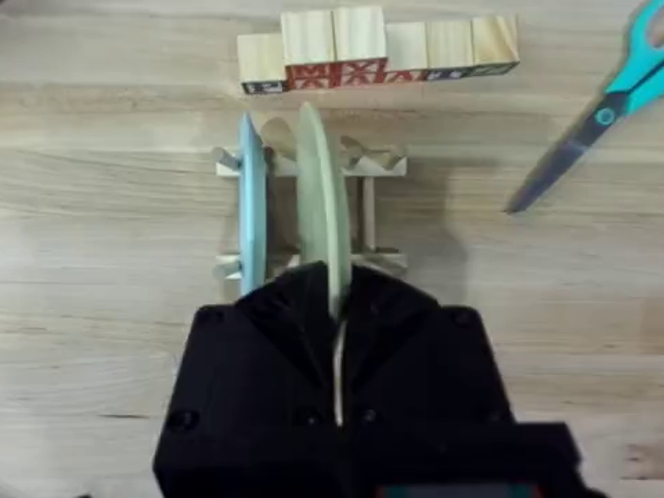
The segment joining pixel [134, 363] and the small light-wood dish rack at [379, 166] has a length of 21.5 cm.
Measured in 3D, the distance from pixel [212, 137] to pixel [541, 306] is 25.8 cm.
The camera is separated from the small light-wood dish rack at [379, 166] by 33.3 cm.
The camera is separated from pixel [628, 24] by 35.0 cm.
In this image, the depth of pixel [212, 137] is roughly 34.6 cm.
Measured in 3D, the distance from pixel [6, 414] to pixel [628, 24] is 51.0 cm.
